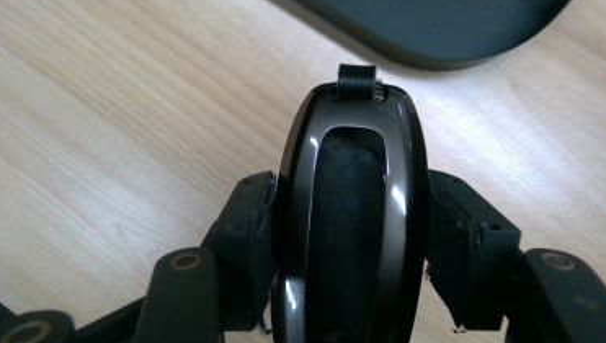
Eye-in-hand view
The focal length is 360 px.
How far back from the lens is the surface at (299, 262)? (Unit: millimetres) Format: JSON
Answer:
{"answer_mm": 84}
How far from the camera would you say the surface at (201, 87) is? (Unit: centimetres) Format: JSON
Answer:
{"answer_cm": 23.9}
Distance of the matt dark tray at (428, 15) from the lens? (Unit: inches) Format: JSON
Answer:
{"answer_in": 8.7}
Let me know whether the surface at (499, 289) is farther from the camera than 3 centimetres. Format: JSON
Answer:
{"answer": true}
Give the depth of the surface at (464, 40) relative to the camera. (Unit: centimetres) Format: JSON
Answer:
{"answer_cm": 21.9}
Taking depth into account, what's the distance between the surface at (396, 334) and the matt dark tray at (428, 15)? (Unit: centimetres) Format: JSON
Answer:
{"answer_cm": 20.3}
